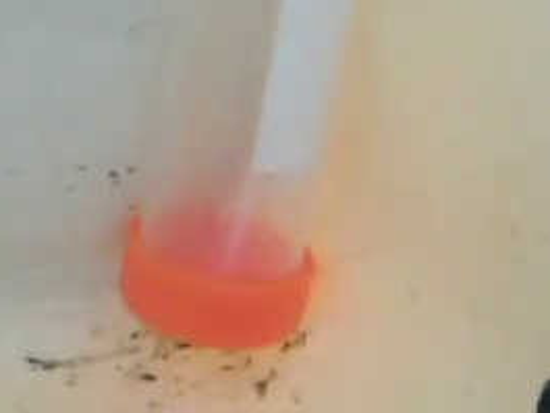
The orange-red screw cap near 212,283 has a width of 3 cm.
